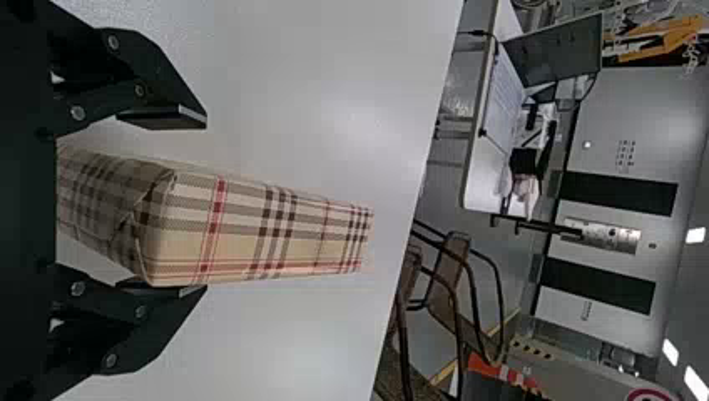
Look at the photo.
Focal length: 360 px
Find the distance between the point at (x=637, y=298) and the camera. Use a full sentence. From the lens, the point at (x=637, y=298) is about 793.3 cm away.
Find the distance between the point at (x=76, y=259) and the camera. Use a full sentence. From the lens, the point at (x=76, y=259) is about 16.5 cm away.
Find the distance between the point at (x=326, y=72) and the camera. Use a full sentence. From the lens, the point at (x=326, y=72) is about 28.2 cm away.
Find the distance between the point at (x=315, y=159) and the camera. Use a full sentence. From the lens, the point at (x=315, y=159) is about 28.9 cm away.
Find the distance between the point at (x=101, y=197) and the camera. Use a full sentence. From the lens, the point at (x=101, y=197) is about 10.3 cm away.
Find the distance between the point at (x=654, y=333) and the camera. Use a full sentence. From the lens, the point at (x=654, y=333) is about 769.8 cm away.
